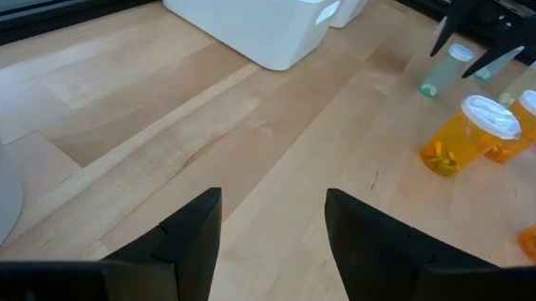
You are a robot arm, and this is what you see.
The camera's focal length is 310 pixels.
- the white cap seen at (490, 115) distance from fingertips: 23.5 centimetres
